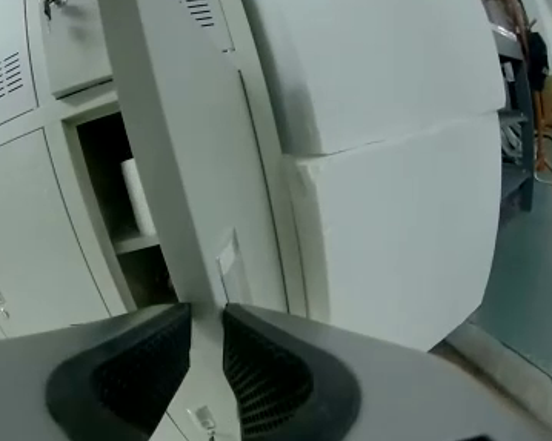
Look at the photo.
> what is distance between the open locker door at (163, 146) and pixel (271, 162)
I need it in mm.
Roughly 242 mm.
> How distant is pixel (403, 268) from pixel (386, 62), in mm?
Straight line: 311 mm.
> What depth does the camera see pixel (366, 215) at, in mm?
319 mm.
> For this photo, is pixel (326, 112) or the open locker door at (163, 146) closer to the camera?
The open locker door at (163, 146) is closer.
